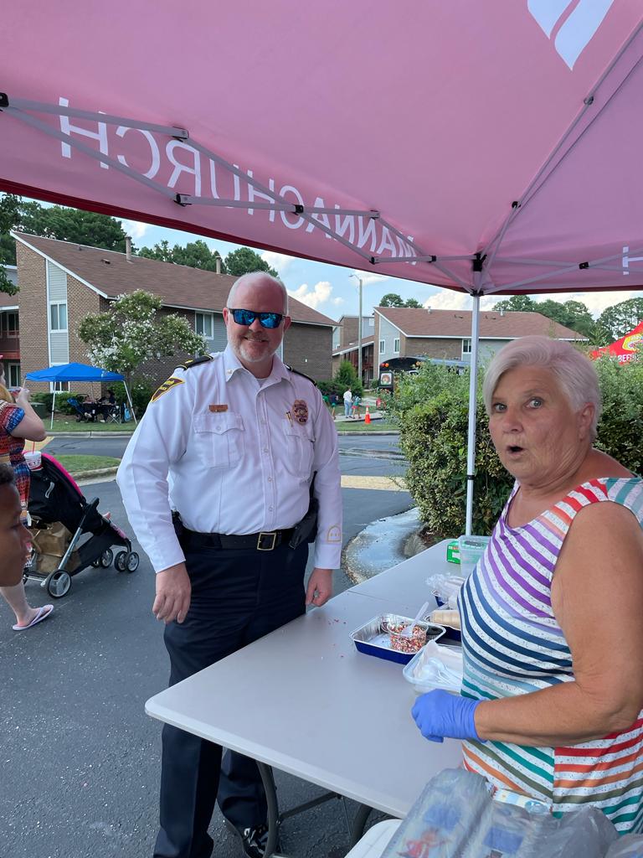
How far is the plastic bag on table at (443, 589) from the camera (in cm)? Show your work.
Endpoints: (426, 581), (464, 581)
Actual size ≈ 16.0 cm
Apparent size = 464 - 426 = 38 px
Focal length ≈ 560 px
Depth = focal length × actual size / apparent size = 560 × 16.0 / 38 = 235.8 cm
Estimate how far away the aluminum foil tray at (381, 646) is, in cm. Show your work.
Endpoints: (351, 638), (445, 631)
Actual size ≈ 33.6 cm
Apparent size = √((445 - 351)² + (638 - 631)²) = 94 px
Depth = focal length × actual size / apparent size = 560 × 33.6 / 94 = 200.2 cm
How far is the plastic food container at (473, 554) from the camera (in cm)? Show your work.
Endpoints: (466, 535), (466, 578)
Actual size ≈ 19.7 cm
Apparent size = 578 - 535 = 43 px
Depth = focal length × actual size / apparent size = 560 × 19.7 / 43 = 256.6 cm
